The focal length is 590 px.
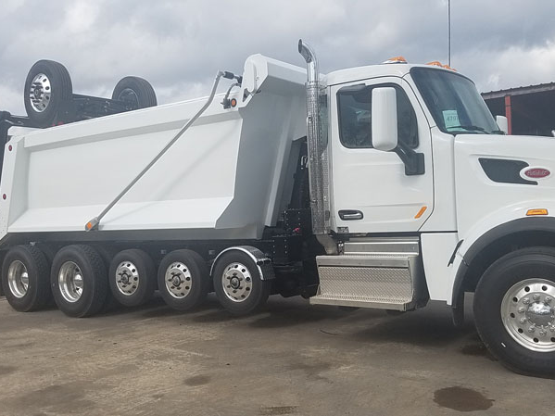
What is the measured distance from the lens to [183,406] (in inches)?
172

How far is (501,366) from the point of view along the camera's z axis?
4.95m

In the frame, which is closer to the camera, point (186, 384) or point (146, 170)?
point (186, 384)

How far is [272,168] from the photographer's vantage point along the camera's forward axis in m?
6.98

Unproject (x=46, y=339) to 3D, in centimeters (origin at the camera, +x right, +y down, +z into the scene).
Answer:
(-269, 154, 705)

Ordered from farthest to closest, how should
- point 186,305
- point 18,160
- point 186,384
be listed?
point 18,160 > point 186,305 > point 186,384

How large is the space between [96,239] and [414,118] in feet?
16.8

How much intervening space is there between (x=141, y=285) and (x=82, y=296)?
104cm

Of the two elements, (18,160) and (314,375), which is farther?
(18,160)

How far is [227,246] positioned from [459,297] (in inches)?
122

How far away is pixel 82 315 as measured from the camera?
8.34 metres

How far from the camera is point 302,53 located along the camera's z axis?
6.05 meters

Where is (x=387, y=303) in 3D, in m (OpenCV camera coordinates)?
(1.02, 0.88, 5.36)

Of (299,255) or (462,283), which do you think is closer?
(462,283)

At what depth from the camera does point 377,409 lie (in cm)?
411

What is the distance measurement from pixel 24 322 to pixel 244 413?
5232 millimetres

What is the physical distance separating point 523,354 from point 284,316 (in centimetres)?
366

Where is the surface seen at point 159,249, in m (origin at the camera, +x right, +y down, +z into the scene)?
(-1.55, 0.55, 7.87)

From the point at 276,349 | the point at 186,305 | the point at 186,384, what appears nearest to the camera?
the point at 186,384

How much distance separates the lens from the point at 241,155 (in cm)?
671

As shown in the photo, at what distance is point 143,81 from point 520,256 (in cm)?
689

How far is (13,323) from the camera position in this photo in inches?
325

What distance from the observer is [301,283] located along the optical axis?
22.4ft
